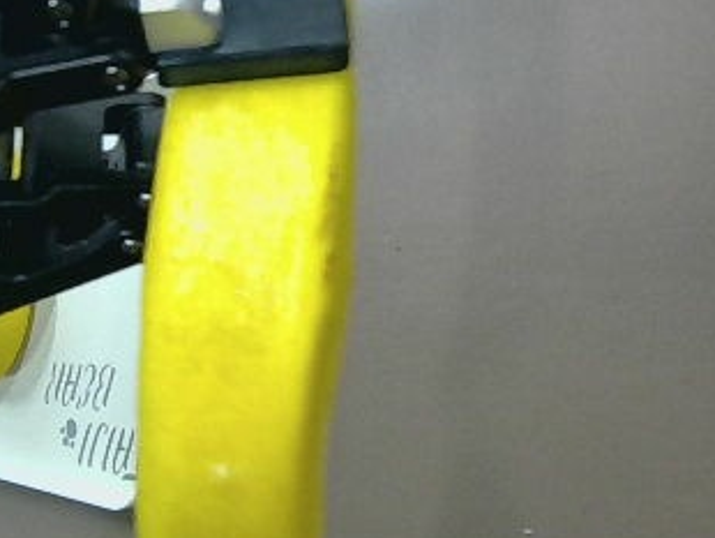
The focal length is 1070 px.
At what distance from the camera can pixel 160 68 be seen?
0.23 metres

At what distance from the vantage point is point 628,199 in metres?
0.43

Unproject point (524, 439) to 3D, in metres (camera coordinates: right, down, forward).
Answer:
(0.070, 0.072, 0.452)

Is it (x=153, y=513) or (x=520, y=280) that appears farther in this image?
(x=520, y=280)

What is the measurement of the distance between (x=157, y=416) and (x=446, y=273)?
282mm

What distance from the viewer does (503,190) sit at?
477mm

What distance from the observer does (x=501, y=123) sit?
1.585 feet

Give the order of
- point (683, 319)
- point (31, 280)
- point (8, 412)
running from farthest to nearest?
point (8, 412), point (683, 319), point (31, 280)

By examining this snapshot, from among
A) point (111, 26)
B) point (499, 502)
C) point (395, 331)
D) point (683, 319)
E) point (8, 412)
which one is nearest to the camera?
point (111, 26)

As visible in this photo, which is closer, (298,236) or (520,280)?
(298,236)

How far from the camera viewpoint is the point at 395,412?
504 mm

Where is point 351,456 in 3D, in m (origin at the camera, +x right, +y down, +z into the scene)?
(-0.003, 0.091, 0.519)

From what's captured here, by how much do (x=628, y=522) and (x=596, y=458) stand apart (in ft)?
0.09

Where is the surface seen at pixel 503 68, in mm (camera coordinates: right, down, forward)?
(66, -91, 486)

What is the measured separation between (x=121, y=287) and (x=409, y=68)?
10.01 inches

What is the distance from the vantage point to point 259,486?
0.729 feet

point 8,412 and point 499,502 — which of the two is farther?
point 8,412

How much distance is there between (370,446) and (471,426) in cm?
6.1

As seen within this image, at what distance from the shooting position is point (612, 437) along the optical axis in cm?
42.4

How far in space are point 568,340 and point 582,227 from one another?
4.7cm

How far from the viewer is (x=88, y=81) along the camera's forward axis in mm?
223

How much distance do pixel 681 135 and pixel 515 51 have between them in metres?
0.10

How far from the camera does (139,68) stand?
0.22m
